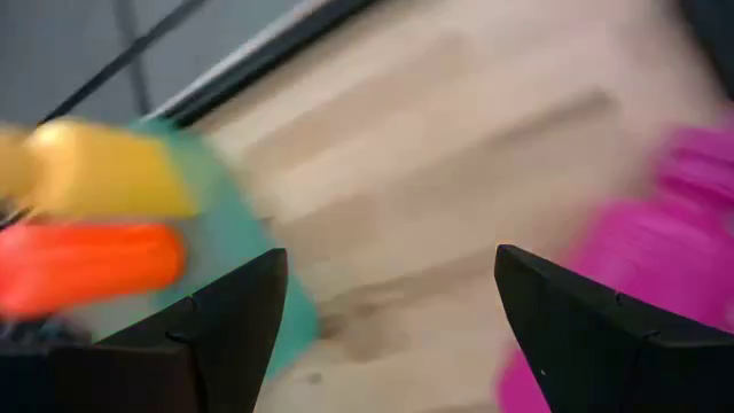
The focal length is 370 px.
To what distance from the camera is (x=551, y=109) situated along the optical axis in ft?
0.838

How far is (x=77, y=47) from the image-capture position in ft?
6.332

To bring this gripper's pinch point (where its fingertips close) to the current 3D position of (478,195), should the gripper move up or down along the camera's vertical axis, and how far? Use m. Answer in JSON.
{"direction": "up", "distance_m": 0.026}

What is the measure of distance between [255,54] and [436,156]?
19.9 centimetres

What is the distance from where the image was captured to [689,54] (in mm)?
225

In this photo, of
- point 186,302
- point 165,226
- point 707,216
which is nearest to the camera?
point 186,302

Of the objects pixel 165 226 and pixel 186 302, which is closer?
pixel 186 302

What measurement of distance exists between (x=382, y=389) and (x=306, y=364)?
0.072m

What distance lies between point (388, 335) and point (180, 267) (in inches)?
8.92

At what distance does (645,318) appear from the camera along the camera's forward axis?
0.064 metres

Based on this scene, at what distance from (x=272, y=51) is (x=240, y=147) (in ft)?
0.316

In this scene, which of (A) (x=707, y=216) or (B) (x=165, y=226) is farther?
(B) (x=165, y=226)

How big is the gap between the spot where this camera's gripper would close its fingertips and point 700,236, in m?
0.158

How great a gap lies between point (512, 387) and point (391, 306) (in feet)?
0.334

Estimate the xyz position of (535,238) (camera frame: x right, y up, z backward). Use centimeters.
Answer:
(11.8, -2.2, -25.8)

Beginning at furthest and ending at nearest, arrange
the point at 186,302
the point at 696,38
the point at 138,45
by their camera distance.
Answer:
the point at 138,45 > the point at 696,38 > the point at 186,302

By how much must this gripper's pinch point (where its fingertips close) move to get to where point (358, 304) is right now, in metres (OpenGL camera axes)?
(-0.016, -0.063, -0.201)

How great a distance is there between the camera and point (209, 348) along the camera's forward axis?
0.062 metres

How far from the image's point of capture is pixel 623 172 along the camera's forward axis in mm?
237

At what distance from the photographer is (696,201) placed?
0.178m

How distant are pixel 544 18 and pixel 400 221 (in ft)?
0.583

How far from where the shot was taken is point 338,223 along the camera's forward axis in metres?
0.320

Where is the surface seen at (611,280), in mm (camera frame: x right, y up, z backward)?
(126, -38, -188)

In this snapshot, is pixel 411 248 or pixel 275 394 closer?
pixel 411 248

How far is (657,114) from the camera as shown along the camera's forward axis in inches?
9.07

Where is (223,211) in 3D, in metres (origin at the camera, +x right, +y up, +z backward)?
(-0.145, -0.006, -0.380)

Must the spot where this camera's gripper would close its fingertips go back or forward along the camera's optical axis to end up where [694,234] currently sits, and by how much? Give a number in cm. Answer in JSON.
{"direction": "forward", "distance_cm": 6.3}
